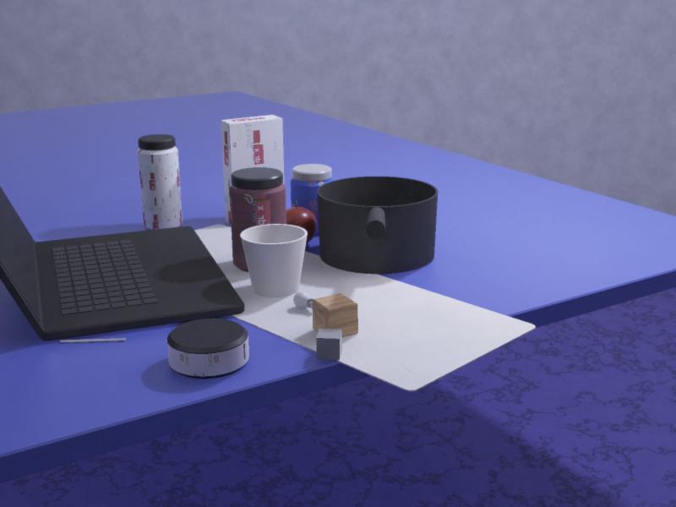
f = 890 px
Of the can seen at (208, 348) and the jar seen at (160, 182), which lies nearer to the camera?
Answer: It looks like the can is nearer.
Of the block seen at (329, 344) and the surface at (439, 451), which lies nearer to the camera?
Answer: It looks like the block seen at (329, 344) is nearer.
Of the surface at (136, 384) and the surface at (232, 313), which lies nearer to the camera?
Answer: It looks like the surface at (136, 384) is nearer.
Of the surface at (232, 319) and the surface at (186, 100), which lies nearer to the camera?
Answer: It looks like the surface at (232, 319) is nearer.
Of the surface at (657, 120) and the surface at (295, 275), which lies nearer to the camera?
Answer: It looks like the surface at (295, 275) is nearer.
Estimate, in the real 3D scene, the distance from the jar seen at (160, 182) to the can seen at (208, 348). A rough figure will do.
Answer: 526 millimeters or so.
